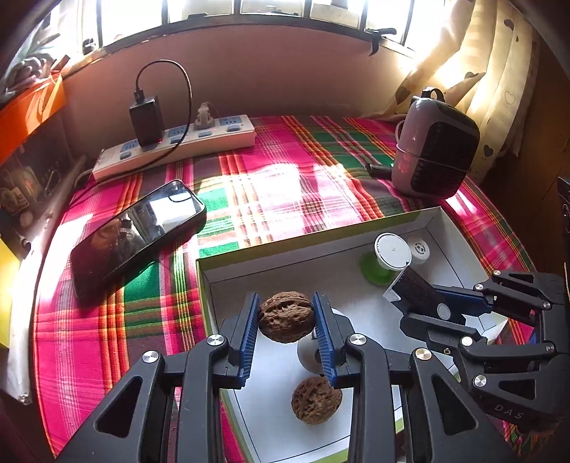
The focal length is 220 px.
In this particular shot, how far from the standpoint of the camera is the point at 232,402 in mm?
103

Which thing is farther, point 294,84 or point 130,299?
point 294,84

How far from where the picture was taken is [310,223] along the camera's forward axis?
207 millimetres

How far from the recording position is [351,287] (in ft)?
0.553

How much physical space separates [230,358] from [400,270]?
13.2cm

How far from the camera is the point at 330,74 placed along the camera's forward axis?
1.205ft

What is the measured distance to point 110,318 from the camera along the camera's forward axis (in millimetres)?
132

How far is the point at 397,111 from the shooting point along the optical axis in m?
0.416

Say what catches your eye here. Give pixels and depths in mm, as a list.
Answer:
- white shallow box (249, 278): 166 mm
- small heater (435, 160): 199 mm
- black phone (137, 232): 174 mm
- brown walnut (287, 316): 100 mm
- charger (146, 120): 220 mm

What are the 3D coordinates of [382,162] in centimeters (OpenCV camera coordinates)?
(15.1, -12.4, 30.2)

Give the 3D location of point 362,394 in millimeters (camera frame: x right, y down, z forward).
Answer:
(23, 45, 51)

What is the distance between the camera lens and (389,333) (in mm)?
146

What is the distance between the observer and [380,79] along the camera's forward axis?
15.36 inches

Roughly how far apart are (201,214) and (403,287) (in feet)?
0.583

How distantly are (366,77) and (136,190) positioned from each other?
52.0 centimetres

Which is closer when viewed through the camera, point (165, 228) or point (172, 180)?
point (165, 228)

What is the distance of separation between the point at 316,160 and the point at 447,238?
191 mm

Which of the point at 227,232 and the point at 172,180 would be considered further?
the point at 172,180
